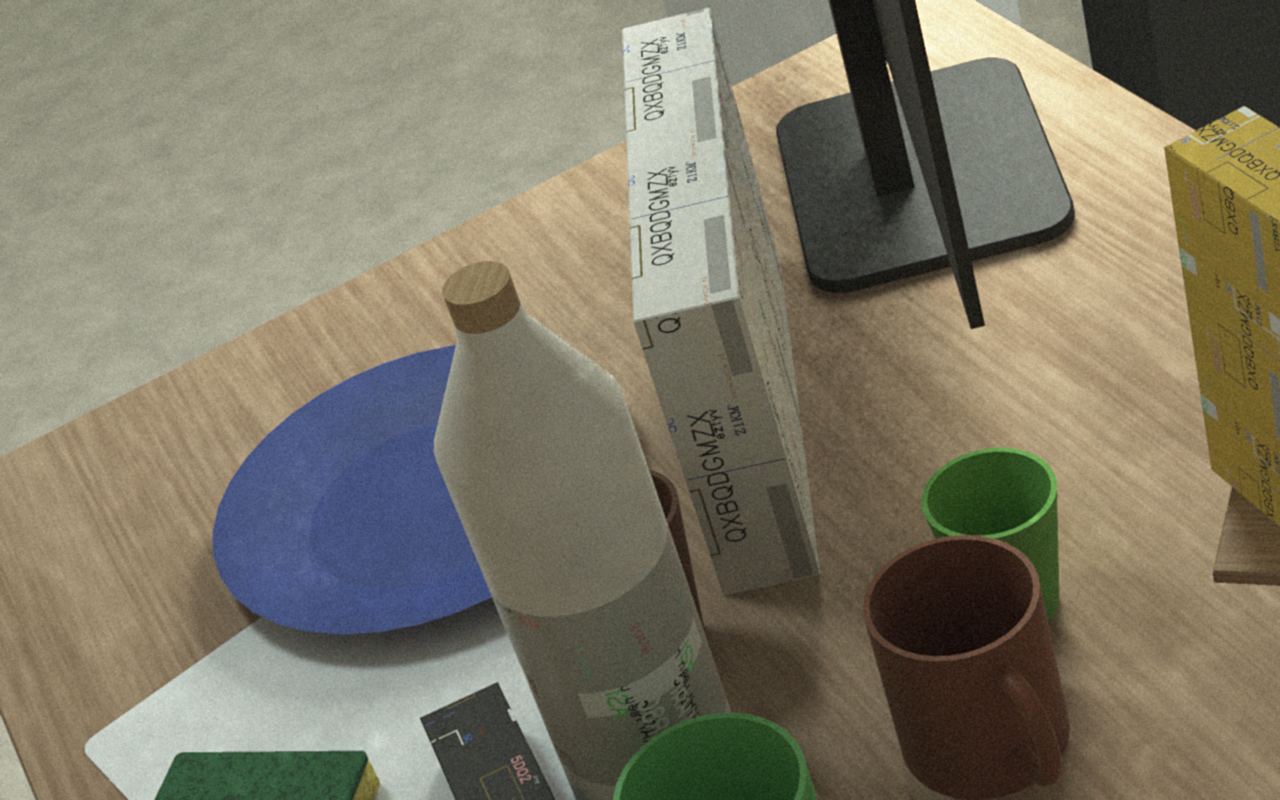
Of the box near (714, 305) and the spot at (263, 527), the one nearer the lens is the box near (714, 305).
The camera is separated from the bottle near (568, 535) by 3 ft.
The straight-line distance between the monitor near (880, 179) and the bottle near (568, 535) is 2 ft.
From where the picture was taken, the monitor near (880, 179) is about 5 ft away.
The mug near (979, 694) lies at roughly 3 ft from the camera.
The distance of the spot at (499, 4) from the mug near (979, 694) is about 9 ft.
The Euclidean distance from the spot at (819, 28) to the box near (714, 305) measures 4 ft.
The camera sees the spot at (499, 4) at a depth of 12 ft.
